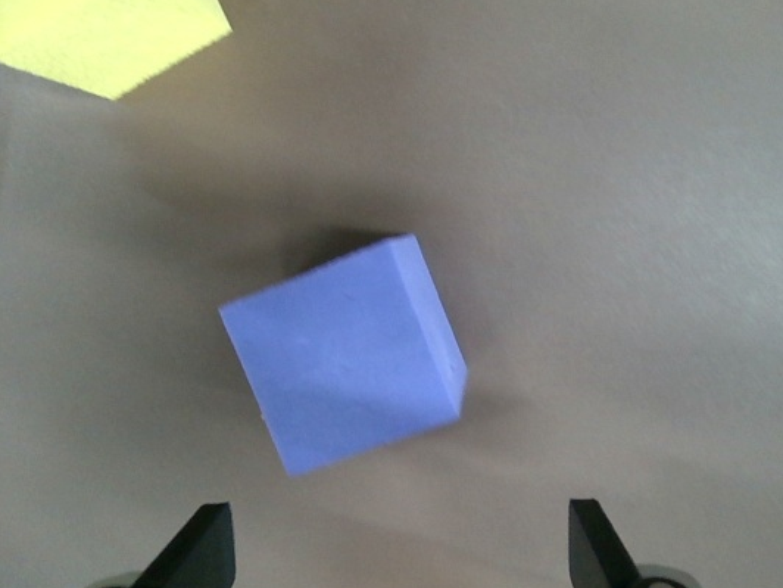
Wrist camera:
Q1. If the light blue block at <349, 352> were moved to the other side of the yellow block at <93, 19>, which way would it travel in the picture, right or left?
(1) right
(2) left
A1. (2)

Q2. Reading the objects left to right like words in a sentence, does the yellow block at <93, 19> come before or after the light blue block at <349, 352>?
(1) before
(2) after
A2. (1)

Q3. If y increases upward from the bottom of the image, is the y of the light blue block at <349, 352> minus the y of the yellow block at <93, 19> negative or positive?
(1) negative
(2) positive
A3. (1)

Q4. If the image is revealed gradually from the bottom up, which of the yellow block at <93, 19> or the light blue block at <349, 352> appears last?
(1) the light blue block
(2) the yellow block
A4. (2)

